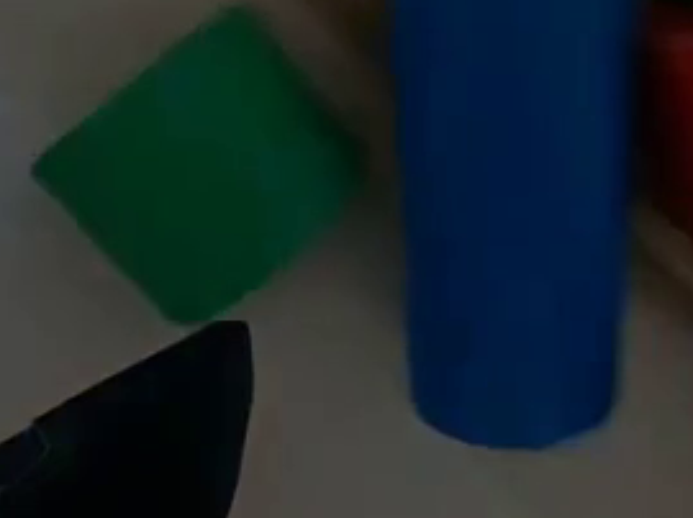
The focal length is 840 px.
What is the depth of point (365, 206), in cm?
13.1
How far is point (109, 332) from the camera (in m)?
0.133
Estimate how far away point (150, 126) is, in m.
0.106
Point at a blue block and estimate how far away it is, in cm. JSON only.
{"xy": [512, 42], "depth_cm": 9.8}
